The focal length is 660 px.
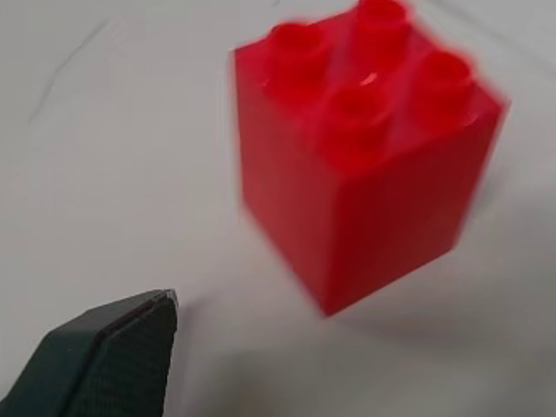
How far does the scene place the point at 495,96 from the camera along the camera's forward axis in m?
0.095

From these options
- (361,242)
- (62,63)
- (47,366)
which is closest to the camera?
(47,366)

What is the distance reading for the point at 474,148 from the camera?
0.319 ft

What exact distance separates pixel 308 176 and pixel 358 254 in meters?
0.015

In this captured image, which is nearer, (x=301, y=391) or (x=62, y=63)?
(x=301, y=391)

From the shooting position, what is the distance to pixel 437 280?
0.376ft

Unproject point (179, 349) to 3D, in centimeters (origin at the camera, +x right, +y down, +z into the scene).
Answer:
(-1.6, 2.3, 10.7)

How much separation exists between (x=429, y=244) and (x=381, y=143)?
2.9 centimetres

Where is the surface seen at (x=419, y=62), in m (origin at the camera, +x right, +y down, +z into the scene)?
(0.021, -0.021, 0.094)

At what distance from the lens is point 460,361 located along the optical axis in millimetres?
105

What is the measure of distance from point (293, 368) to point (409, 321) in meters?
0.022

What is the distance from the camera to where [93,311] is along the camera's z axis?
0.281 feet

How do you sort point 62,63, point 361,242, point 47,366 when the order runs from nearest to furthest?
point 47,366 < point 361,242 < point 62,63

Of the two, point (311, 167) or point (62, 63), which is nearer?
point (311, 167)

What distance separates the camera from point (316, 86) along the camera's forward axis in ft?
0.314

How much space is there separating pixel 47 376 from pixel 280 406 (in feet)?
0.136

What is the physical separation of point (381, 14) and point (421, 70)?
1.5cm

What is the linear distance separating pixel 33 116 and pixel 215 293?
5.7 centimetres

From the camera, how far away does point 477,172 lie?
0.336 ft

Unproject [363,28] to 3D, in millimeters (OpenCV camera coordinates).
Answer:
(13, -27, 98)

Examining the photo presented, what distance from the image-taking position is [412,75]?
0.314 feet

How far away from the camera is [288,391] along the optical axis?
4.02 inches

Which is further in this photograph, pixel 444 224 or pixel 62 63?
pixel 62 63
